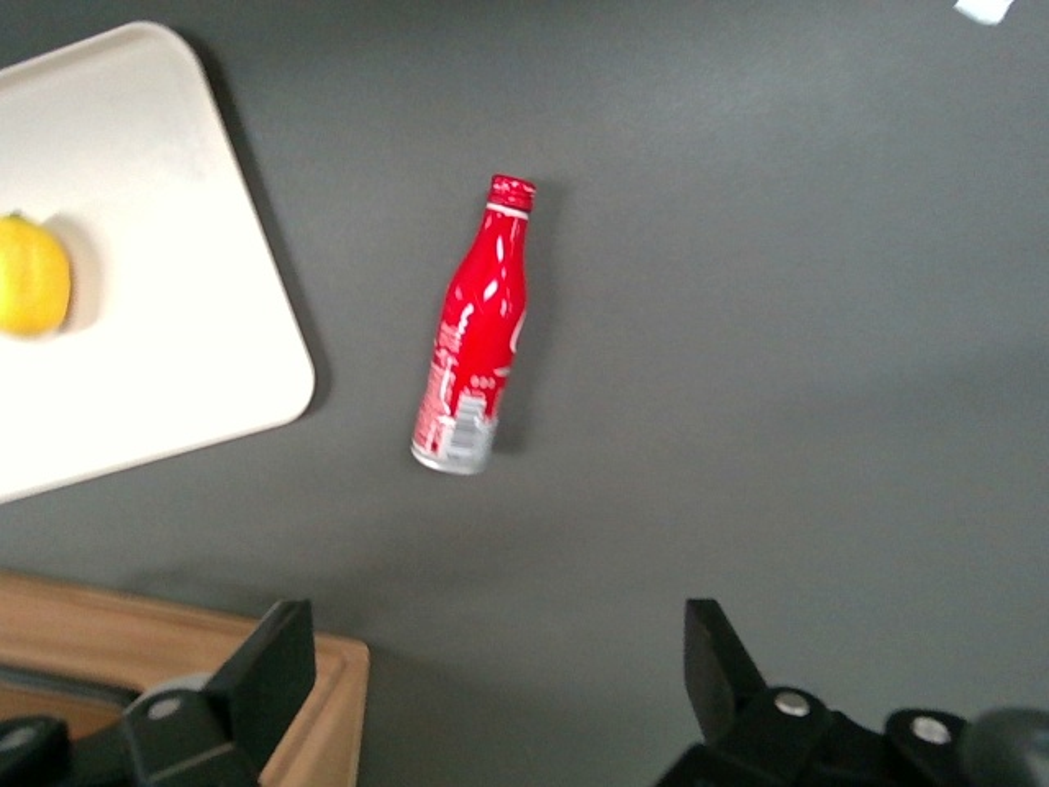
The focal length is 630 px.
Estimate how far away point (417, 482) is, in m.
0.462
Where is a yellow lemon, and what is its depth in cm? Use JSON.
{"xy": [35, 261], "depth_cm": 40.3}
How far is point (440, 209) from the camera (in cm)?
41.6
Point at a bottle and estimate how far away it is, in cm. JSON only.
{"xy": [482, 315], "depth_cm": 38.3}
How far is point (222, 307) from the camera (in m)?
0.437
